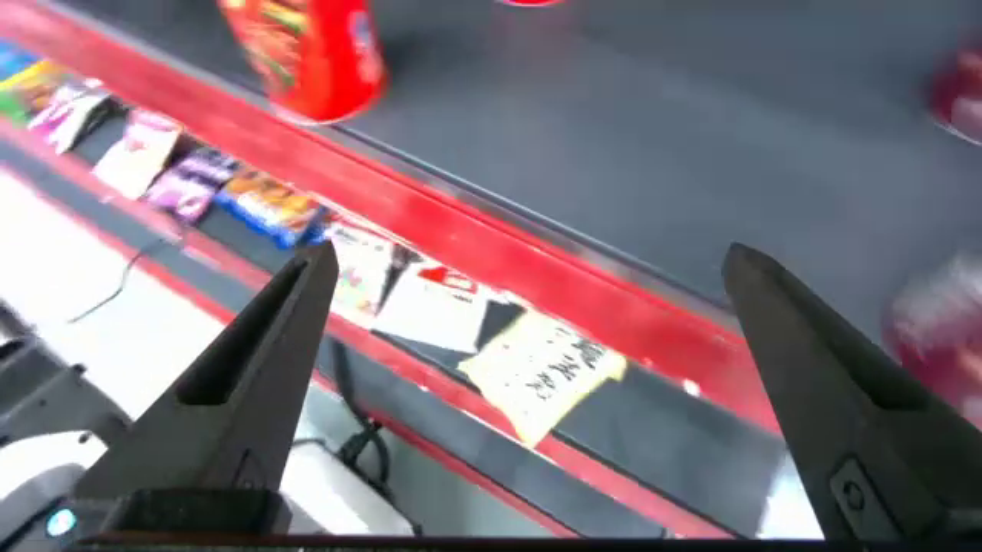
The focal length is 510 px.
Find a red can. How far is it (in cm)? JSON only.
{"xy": [309, 40], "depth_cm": 22.8}
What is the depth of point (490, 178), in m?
0.254
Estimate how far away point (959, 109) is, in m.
0.259
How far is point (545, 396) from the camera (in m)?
0.593
